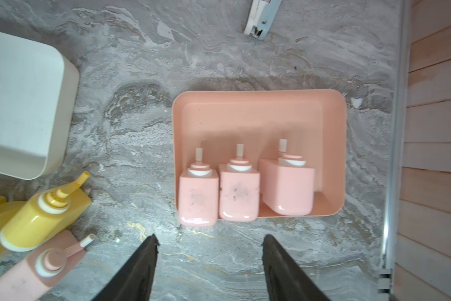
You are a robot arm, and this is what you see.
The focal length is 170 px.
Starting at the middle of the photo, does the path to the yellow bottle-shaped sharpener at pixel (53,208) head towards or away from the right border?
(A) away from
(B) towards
(A) away from
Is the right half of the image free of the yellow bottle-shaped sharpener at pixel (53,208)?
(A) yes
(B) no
(A) yes
